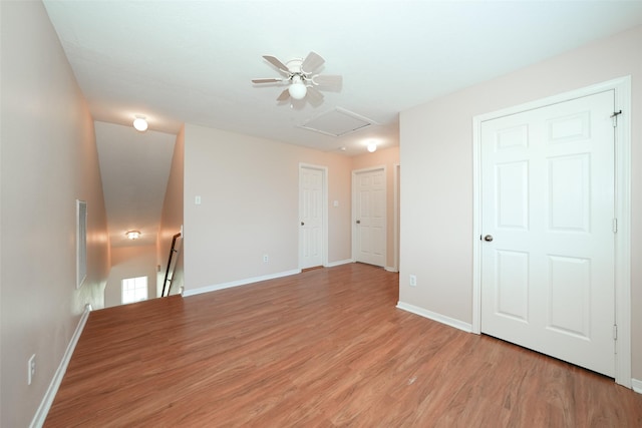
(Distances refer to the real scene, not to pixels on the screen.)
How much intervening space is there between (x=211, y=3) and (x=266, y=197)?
10.1 feet

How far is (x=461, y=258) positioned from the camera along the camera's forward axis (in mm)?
2578

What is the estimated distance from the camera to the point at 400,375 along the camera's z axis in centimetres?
185

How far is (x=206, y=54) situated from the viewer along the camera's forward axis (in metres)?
2.00

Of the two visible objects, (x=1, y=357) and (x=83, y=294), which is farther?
(x=83, y=294)

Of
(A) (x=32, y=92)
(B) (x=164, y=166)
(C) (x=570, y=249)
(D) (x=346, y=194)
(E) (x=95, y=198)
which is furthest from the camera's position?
(D) (x=346, y=194)

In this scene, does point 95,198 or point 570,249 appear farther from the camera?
point 95,198

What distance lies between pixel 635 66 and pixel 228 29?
2859 mm

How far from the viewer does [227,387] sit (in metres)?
1.72

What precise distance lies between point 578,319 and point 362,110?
9.41ft

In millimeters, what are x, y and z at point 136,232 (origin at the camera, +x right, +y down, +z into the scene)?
(-4500, 441, 5977)

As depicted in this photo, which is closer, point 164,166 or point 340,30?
point 340,30

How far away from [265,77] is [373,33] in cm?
110

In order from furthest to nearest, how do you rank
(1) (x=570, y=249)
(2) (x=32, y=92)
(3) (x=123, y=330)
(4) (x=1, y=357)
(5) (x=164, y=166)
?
(5) (x=164, y=166) → (3) (x=123, y=330) → (1) (x=570, y=249) → (2) (x=32, y=92) → (4) (x=1, y=357)

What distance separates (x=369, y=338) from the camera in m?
2.38

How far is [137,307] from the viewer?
320 cm

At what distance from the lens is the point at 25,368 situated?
4.17 ft

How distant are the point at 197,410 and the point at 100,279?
430 centimetres

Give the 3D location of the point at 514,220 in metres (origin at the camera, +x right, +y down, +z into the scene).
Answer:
(1.78, 0.06, 2.25)

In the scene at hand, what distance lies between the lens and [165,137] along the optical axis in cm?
415

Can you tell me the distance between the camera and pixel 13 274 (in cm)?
117

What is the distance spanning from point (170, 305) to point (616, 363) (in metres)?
4.40

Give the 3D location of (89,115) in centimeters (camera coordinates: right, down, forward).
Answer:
(-300, -128, 318)
